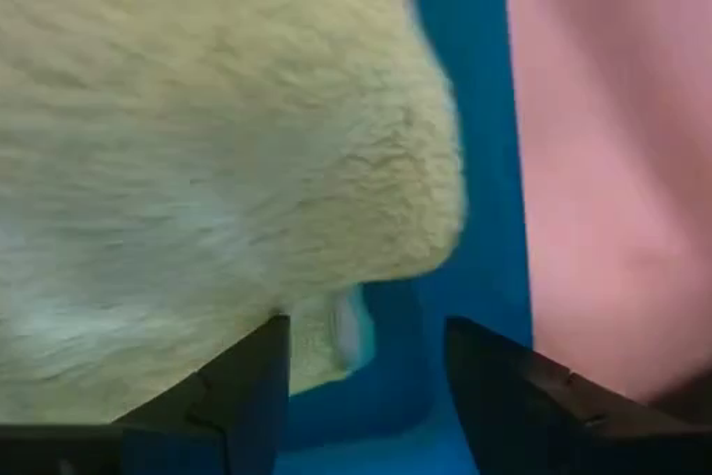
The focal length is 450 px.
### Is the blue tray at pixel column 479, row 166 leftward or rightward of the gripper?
Right.

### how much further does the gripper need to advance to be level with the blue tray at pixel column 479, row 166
4.2 centimeters.

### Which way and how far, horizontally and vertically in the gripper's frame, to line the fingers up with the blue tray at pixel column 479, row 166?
3.6 centimeters to the right, then 3.2 centimeters up.

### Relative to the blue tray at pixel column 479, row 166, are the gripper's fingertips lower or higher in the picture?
Lower.

